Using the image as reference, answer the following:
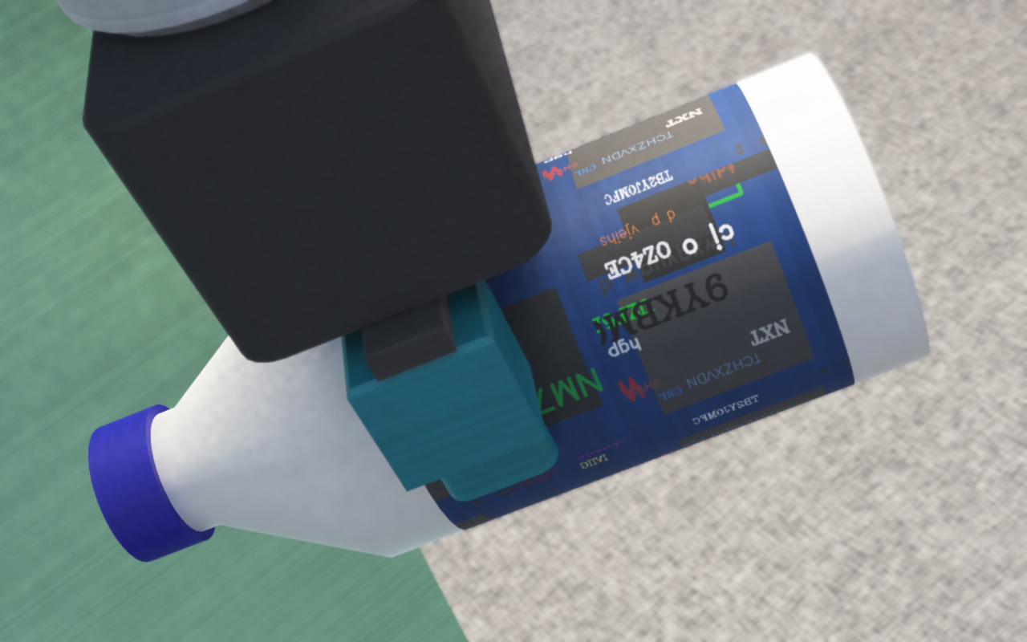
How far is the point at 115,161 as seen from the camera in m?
0.225

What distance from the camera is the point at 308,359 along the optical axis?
291mm

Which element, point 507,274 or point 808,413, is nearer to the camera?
point 507,274

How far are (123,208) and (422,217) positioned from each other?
143 mm

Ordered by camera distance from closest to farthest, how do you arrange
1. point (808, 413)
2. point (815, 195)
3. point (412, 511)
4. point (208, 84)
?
point (208, 84)
point (815, 195)
point (412, 511)
point (808, 413)

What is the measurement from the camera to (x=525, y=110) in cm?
203.0

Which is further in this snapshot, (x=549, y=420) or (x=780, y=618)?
(x=780, y=618)

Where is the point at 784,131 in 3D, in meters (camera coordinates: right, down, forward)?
(0.049, -0.034, 0.282)

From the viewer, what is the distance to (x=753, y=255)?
278mm

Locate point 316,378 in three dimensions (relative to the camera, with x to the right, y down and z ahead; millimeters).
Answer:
(-36, 11, 290)

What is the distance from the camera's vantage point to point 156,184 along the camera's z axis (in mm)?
226

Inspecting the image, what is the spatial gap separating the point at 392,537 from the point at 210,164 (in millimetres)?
103

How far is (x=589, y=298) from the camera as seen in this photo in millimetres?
282

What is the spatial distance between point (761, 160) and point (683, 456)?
127.4 centimetres

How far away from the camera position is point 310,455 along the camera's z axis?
0.290m

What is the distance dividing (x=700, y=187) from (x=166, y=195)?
10.0 centimetres

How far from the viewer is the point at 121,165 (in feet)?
0.738
